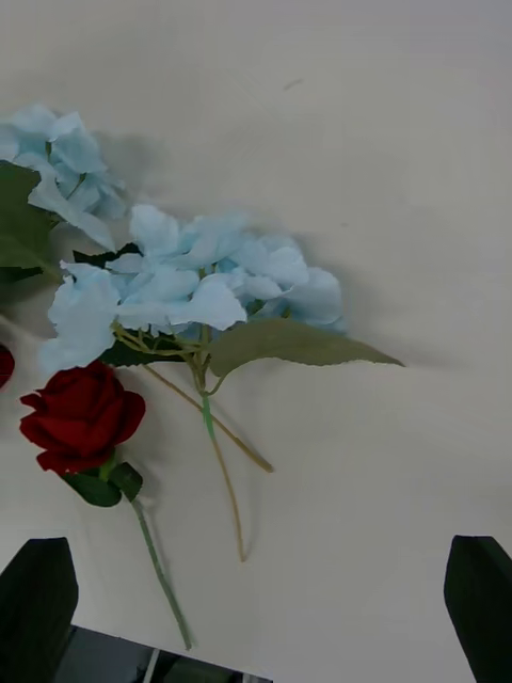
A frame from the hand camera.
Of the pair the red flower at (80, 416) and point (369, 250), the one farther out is the red flower at (80, 416).
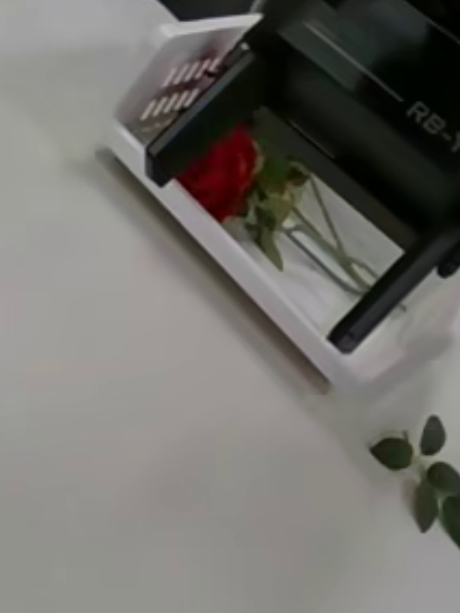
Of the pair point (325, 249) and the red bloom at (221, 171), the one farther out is point (325, 249).
